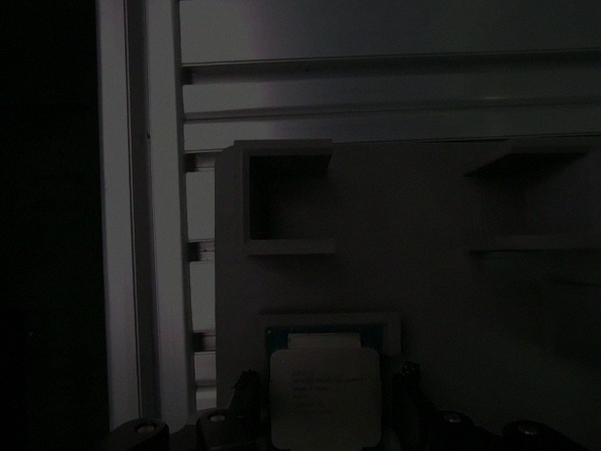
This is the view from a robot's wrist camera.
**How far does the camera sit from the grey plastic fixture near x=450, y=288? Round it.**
17 centimetres.

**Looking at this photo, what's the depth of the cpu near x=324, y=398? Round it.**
15 centimetres.

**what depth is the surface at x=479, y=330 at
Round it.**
16 centimetres.

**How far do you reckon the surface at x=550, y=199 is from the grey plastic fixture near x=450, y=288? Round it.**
5 centimetres.

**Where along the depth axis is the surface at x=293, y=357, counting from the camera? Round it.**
15 centimetres.

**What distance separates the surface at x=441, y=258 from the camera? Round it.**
17 centimetres.

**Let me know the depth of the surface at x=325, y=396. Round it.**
15 centimetres.

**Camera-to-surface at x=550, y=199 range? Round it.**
15 centimetres.

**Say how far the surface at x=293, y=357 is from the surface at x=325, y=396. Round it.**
2 centimetres.

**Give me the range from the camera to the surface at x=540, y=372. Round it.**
16 centimetres.

